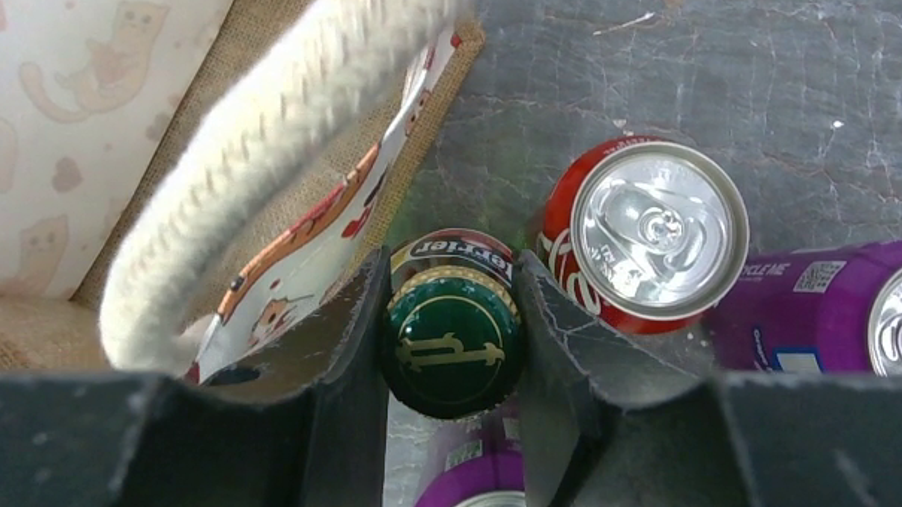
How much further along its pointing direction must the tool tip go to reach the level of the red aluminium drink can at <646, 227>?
Looks like 2.3 cm.
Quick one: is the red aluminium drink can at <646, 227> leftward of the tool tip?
No.
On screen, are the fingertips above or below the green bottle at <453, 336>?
In the shot, the fingertips are above the green bottle at <453, 336>.
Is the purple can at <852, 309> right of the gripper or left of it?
Pretty sure it's right.
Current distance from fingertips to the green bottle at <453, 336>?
Looks like 4.0 cm.
